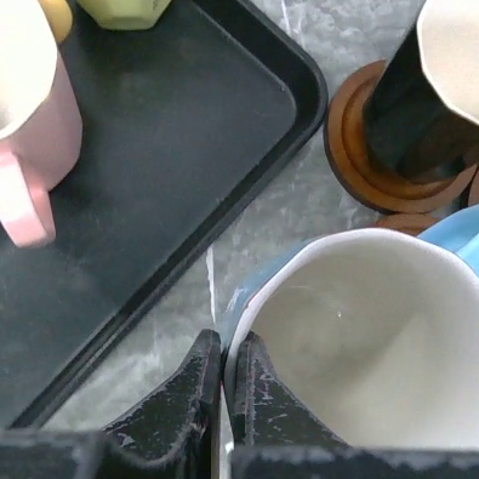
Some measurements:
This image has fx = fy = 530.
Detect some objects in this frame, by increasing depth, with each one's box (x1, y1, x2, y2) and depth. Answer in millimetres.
1. brown wooden coaster: [324, 61, 475, 213], 345 mm
2. brown wooden coaster: [372, 213, 439, 236], 346 mm

